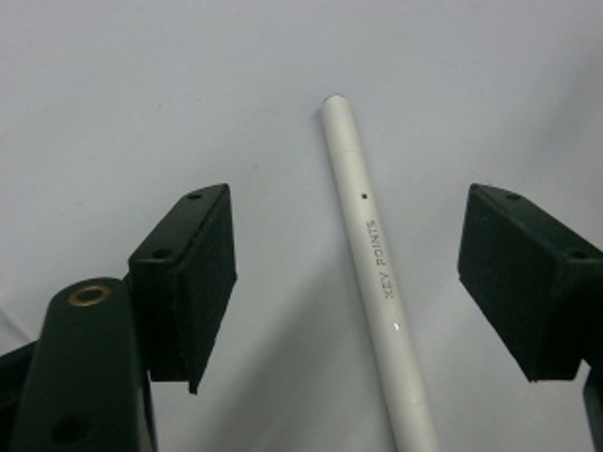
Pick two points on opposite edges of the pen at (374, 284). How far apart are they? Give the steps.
Actual span: about 1.2 cm
Edge pixels: (360, 288), (394, 279)
Span in pixels = sqrt((394 - 360)^2 + (288 - 279)^2) = 35 px
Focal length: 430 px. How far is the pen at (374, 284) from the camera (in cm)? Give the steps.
Depth = focal length * actual span / span in pixels = 430 * 1.2 / 35 = 14.7 cm
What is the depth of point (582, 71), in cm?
21.3
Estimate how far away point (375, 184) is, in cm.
17.6
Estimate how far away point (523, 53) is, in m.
0.213
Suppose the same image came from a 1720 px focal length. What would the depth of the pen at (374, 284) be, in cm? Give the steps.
Depth = focal length * actual span / span in pixels = 1720 * 1.2 / 35 = 59.0 cm
